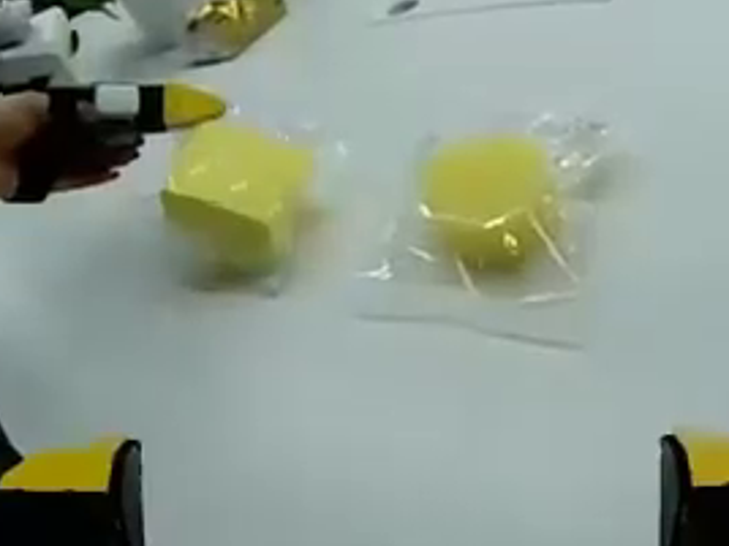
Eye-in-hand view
Is less or more of the yellow silicone block at 488,183 found on the photo's right half than on its left half? Return JSON.
Answer: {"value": "more"}
Assuming x increases rightward, does the yellow silicone block at 488,183 have a smaller x-coordinate than the image's centre pixel? Return JSON.
Answer: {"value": "no"}
